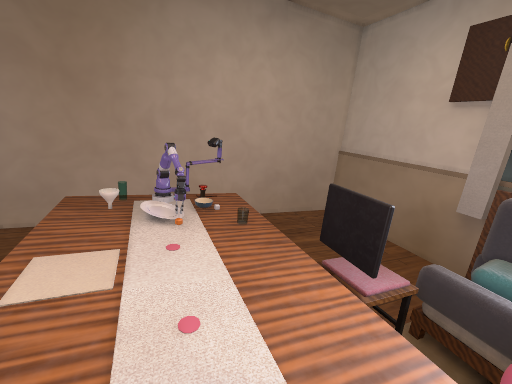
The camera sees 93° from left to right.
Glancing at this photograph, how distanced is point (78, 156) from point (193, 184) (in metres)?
1.344

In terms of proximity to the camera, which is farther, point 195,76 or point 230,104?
point 230,104

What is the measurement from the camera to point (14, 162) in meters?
2.586

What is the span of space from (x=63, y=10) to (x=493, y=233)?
4.206m

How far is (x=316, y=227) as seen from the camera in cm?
363.6

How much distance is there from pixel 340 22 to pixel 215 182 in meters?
2.994

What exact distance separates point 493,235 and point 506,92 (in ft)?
4.588

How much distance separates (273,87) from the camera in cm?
348.2

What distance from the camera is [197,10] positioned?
2.861m

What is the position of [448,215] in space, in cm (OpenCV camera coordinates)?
(215.4, 26.3, 273.8)

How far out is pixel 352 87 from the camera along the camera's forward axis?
4011mm

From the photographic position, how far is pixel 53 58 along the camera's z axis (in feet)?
8.145

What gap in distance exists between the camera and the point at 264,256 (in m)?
1.160

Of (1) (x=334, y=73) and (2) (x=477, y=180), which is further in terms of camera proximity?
(1) (x=334, y=73)

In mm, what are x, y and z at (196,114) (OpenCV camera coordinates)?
(-771, -1005, 3173)

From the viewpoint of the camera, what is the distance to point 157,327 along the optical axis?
70.1cm

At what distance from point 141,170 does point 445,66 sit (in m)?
3.785

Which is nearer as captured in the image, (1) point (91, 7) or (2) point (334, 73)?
(1) point (91, 7)

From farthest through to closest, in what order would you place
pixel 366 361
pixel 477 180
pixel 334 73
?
pixel 334 73 → pixel 477 180 → pixel 366 361

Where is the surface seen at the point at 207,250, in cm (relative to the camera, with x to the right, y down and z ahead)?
(-22.7, 27.4, 114.6)

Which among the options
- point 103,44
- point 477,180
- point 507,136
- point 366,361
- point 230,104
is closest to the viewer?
point 366,361

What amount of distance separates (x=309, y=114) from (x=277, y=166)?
953 mm

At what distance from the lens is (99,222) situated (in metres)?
1.338
